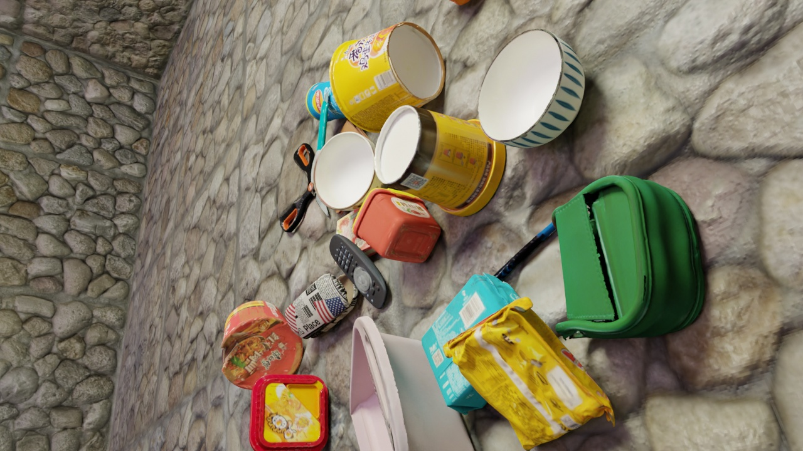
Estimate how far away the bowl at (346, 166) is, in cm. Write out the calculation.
Opposite edges: (346, 131), (346, 210)
Actual size across the line of sight: about 11.5 cm
Size in pixels = 210 - 131 = 79 px
Focal length: about 580 px
Distance from the camera = focal length * actual size / size in pixels = 580 * 11.5 / 79 = 84.4 cm
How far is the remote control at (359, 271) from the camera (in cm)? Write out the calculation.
Opposite edges: (332, 236), (387, 302)
Actual size across the line of sight: about 12.4 cm
Size in pixels = sqrt((387 - 332)^2 + (302 - 236)^2) = 86 px
Distance from the camera = focal length * actual size / size in pixels = 580 * 12.4 / 86 = 83.6 cm
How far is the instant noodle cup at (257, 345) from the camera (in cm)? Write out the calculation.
Opposite edges: (251, 301), (250, 389)
Actual size across the line of sight: about 15.5 cm
Size in pixels = sqrt((251 - 250)^2 + (389 - 301)^2) = 88 px
Distance from the camera = focal length * actual size / size in pixels = 580 * 15.5 / 88 = 102.2 cm
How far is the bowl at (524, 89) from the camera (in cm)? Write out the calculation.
Opposite edges: (533, 29), (532, 147)
Actual size across the line of sight: about 12.0 cm
Size in pixels = sqrt((533 - 532)^2 + (147 - 29)^2) = 118 px
Distance from the camera = focal length * actual size / size in pixels = 580 * 12.0 / 118 = 59.0 cm
